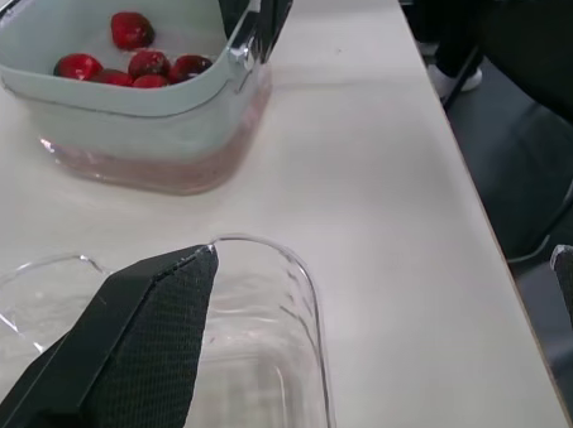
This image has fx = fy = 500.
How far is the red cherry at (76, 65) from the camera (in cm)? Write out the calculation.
Physical size ~ 3.0 cm
Opposite edges: (57, 62), (101, 70)
Apparent size = sqrt((101 - 57)**2 + (70 - 62)**2) = 45 px
Distance from the camera = focal length * physical size / apparent size = 500 * 3.0 / 45 = 33.3 cm
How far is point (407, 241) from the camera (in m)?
0.324
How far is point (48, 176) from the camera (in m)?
0.353
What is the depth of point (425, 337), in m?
0.281
